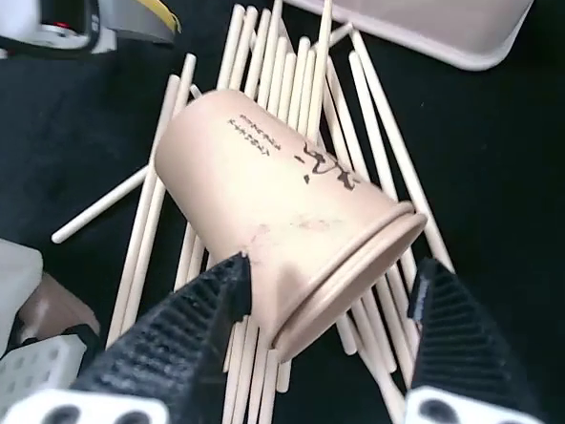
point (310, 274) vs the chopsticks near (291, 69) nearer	point (310, 274)
